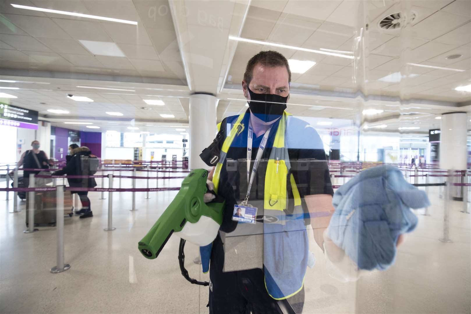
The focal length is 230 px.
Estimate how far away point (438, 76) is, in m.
1.398
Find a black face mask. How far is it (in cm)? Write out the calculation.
Pixel: (267, 105)
Endpoints: (246, 101), (286, 108)
Apparent size = sqrt((286 - 246)^2 + (108 - 101)^2) = 41 px
Physical size: about 14.6 cm
Distance = focal length * physical size / apparent size = 230 * 14.6 / 41 = 81.9 cm
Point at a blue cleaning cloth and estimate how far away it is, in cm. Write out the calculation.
Pixel: (374, 216)
Endpoints: (352, 259), (398, 169)
Apparent size = sqrt((398 - 352)^2 + (259 - 169)^2) = 101 px
Physical size: about 23.0 cm
Distance = focal length * physical size / apparent size = 230 * 23.0 / 101 = 52.4 cm
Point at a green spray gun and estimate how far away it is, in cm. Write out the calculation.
Pixel: (186, 217)
Endpoints: (146, 256), (212, 191)
Apparent size = sqrt((212 - 146)^2 + (256 - 191)^2) = 93 px
Physical size: about 29.7 cm
Distance = focal length * physical size / apparent size = 230 * 29.7 / 93 = 73.5 cm
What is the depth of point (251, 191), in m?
0.898
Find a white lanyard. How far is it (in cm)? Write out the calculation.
Pixel: (249, 158)
Endpoints: (246, 205), (250, 122)
Apparent size = sqrt((250 - 246)^2 + (205 - 122)^2) = 83 px
Physical size: about 32.1 cm
Distance = focal length * physical size / apparent size = 230 * 32.1 / 83 = 89.0 cm
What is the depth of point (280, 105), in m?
0.856
